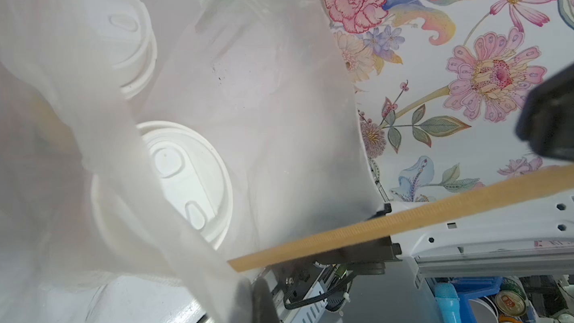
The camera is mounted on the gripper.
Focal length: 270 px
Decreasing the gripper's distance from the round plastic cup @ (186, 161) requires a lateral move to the left.
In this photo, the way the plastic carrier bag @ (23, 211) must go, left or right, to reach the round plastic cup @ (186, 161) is right.
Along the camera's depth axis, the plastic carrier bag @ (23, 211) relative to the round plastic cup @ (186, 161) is farther.
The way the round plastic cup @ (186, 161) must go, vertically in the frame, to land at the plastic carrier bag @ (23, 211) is down.
